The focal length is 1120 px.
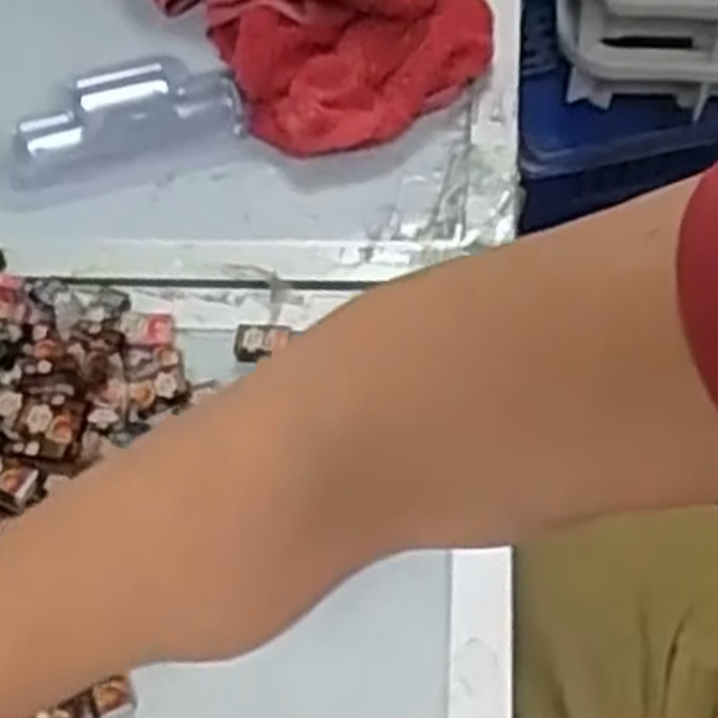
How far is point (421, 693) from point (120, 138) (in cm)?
33.0

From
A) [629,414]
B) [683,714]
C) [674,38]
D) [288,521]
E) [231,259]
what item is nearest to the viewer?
[629,414]

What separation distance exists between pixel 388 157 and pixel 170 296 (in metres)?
0.137

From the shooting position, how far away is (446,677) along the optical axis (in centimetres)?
41.7

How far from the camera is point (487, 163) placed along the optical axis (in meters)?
0.573

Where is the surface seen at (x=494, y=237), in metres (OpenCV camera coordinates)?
(0.068, -0.061, 0.555)

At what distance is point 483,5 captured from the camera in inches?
24.81

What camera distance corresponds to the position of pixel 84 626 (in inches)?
12.59

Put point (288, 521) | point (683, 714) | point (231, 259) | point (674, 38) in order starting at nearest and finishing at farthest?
point (288, 521) < point (683, 714) < point (231, 259) < point (674, 38)

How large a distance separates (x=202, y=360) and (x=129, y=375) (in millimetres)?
35

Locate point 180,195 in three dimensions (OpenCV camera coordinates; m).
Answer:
(-0.093, -0.086, 0.578)

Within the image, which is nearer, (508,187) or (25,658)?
(25,658)

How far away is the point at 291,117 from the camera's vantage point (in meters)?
0.561

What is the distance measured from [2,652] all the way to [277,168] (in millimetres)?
325

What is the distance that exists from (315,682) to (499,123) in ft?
1.015

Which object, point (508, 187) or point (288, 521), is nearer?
point (288, 521)

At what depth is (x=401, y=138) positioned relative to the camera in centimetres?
58.8

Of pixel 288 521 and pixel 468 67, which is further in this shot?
pixel 468 67

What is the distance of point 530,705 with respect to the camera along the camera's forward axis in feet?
1.790

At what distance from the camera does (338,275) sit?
1.781 feet

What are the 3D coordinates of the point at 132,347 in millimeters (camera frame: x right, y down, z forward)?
(-106, -6, 520)

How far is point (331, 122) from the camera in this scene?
56.4cm

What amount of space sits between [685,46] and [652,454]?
2.132 ft
